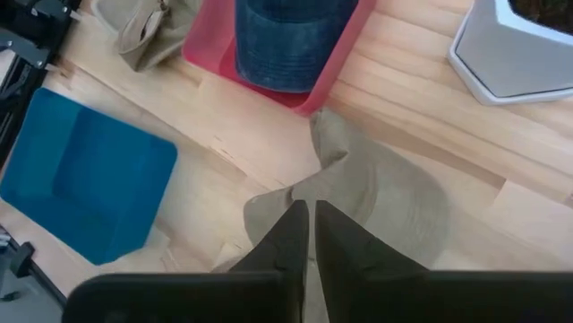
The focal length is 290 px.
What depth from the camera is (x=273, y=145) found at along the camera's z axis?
38.3 centimetres

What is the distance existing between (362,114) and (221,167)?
200 millimetres

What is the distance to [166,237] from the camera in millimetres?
422

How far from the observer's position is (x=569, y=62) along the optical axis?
190mm

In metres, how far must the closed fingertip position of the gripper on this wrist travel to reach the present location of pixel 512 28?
0.19

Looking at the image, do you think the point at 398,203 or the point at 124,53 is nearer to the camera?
the point at 398,203

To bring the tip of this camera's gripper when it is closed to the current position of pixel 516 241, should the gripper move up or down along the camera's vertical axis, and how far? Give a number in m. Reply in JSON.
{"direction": "down", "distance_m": 0.059}

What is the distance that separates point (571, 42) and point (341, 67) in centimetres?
21.5

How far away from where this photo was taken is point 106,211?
0.47m

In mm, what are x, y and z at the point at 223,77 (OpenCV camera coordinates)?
(-88, -125, 420)

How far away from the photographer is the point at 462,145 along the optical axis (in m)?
0.31

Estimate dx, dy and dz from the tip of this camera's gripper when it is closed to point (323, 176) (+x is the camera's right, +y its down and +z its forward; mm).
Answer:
(26, -7, 161)

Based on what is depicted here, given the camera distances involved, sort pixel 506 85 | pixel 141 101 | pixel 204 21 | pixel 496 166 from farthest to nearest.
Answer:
pixel 141 101, pixel 204 21, pixel 496 166, pixel 506 85

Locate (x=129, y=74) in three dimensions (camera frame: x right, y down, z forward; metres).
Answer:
(-0.259, -0.150, 0.483)

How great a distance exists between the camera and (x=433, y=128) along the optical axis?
0.32m

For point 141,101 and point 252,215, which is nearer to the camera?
point 252,215

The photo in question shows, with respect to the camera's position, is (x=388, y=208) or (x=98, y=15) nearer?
(x=388, y=208)

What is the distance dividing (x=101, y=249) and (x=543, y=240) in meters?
0.53

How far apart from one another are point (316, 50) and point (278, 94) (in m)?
0.07

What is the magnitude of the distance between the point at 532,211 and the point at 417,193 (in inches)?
4.27

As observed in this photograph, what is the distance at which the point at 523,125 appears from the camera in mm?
295

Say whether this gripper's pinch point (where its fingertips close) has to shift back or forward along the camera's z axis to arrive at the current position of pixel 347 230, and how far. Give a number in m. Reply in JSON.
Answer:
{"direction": "back", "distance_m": 0.030}

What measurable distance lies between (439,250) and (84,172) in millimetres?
540

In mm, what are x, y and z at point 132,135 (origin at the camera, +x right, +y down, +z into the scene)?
(-245, -45, 465)

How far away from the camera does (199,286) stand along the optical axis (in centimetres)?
3.5

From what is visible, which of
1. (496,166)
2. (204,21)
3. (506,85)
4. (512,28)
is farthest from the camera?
(204,21)

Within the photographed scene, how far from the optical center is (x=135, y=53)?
0.43 metres
